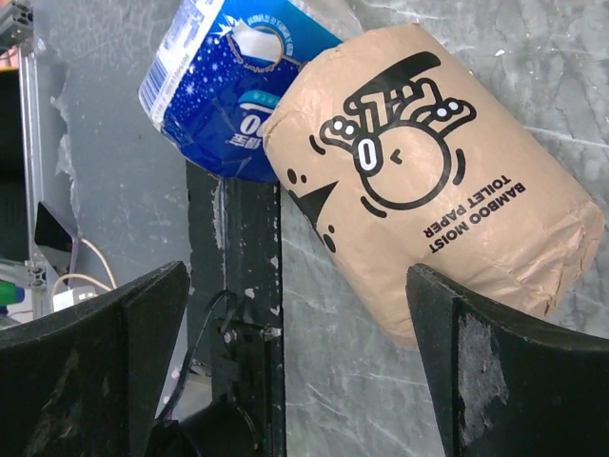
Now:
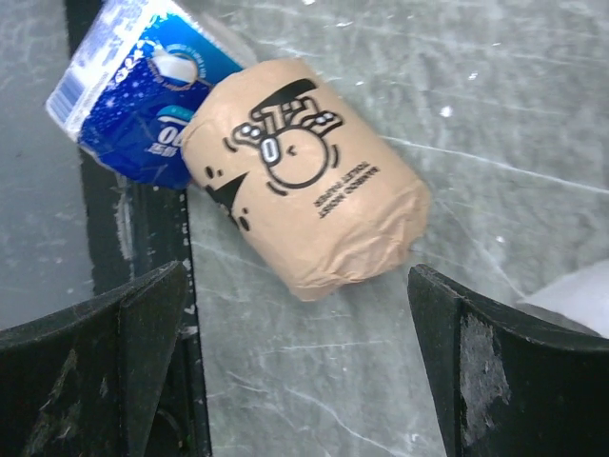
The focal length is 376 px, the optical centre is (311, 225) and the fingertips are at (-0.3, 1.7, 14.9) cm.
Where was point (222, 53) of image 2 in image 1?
[315, 23]
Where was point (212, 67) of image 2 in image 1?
[302, 41]
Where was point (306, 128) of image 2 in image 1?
[420, 124]
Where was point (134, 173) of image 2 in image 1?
[215, 167]
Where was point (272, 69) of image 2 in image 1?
[379, 40]
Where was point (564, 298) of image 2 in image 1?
out of view
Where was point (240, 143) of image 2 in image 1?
[330, 143]
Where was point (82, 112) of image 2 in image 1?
[164, 100]
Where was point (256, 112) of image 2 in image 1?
[353, 102]
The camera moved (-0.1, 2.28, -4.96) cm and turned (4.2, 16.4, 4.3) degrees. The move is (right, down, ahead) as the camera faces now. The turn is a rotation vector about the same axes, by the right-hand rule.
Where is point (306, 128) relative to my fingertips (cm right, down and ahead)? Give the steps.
In image 1: (420, 124)
Lens distortion: small
Without the rotation = (420, 124) rotated by (-4.2, -16.4, -4.3) degrees = (302, 153)
Disparity in y = 153 − 128 = 25 px
Pixels from centre = 153 − 225 = -72 px
Depth = (focal length × move down − pixels from centre × move ahead) ÷ disparity = (376 × 2.28 − (-72) × (-4.96)) ÷ 25 = (857.28 − 357.12) ÷ 25 = 500.16 ÷ 25 = 20.0 cm
Right of the camera = (x − centre x) × depth ÷ focal length = (306 − 311) × 20.0 ÷ 376 = -0.3 cm
Down from the camera = (y − centre y) × depth ÷ focal length = (128 − 225) × 20.0 ÷ 376 = -5.2 cm
From the fingertips = (right, down, depth) − fingertips = (-0.3, -5.2, 20.0) − (-0.3, 1.7, 14.9) = (0.0, -6.9, 5.1) cm
Is that point where the fingertips would close? no
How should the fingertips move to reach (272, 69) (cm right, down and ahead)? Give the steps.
In image 1: (379, 40)
Lens distortion: small
Without the rotation = (379, 40) rotated by (-4.2, -16.4, -4.3) degrees = (258, 74)
Disparity in x = 258 − 272 = -14 px
Pixels from centre = 258 − 311 = -53 px
Depth = (focal length × move right − pixels from centre × move ahead) ÷ disparity = (376 × (-0.1) − (-53) × (-4.96)) ÷ (-14) = (-37.6 − 262.88) ÷ (-14) = -300.48 ÷ (-14) = 21.5 cm
Right of the camera = (x − centre x) × depth ÷ focal length = (272 − 311) × 21.5 ÷ 376 = -2.2 cm
Down from the camera = (y − centre y) × depth ÷ focal length = (69 − 225) × 21.5 ÷ 376 = -8.9 cm
From the fingertips = (right, down, depth) − fingertips = (-2.2, -8.9, 21.5) − (-0.3, 1.7, 14.9) = (-1.9, -10.6, 6.6) cm
Is that point where the fingertips would close? no
